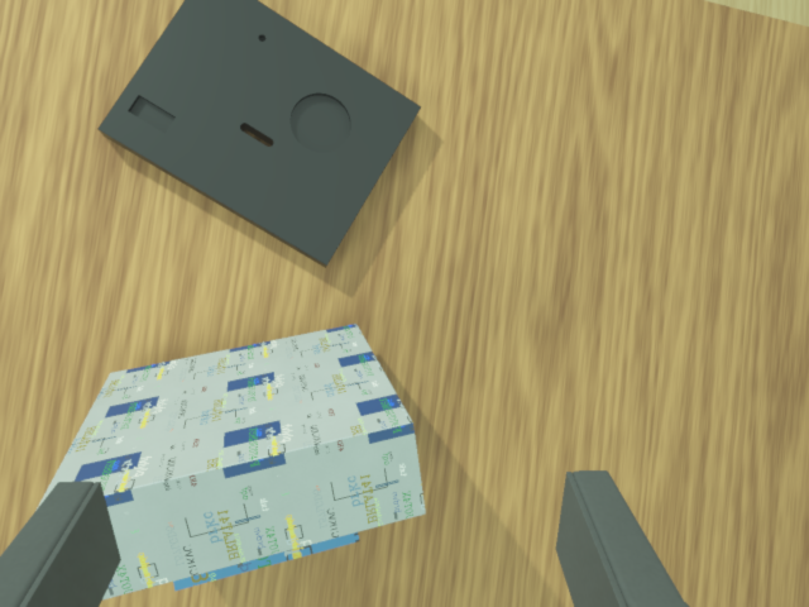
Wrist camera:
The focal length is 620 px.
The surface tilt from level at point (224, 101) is 0 degrees.
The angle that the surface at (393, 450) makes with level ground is 18 degrees.
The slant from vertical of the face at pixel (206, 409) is 18 degrees.
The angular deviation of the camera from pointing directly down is 11 degrees.
